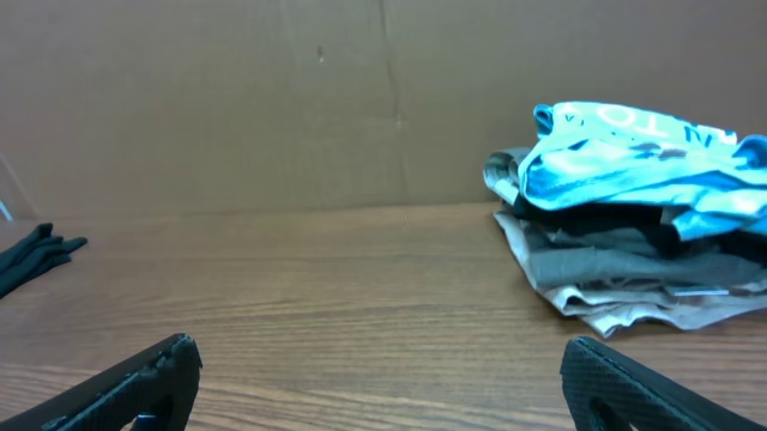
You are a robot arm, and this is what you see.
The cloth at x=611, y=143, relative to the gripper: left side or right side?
Right.
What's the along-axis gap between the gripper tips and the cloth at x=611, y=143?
~10.9 in.
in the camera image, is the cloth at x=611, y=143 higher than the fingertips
Yes.
